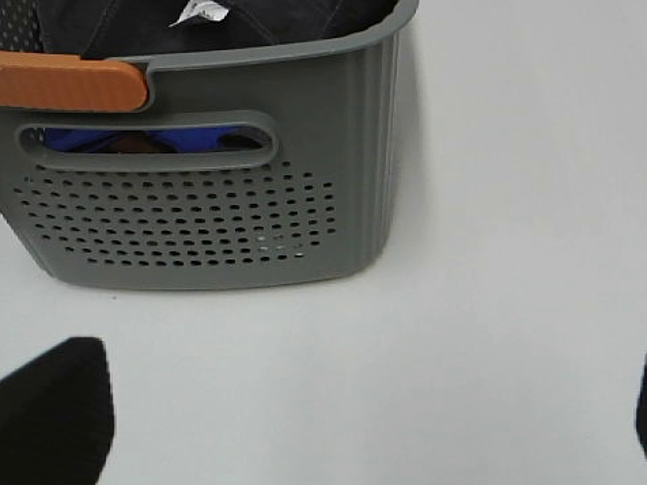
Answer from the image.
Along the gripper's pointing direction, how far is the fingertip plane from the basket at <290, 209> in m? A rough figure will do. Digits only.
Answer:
0.24
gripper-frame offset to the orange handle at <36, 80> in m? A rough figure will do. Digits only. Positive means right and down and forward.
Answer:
-0.13, -0.02, 0.17
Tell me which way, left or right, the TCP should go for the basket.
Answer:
left
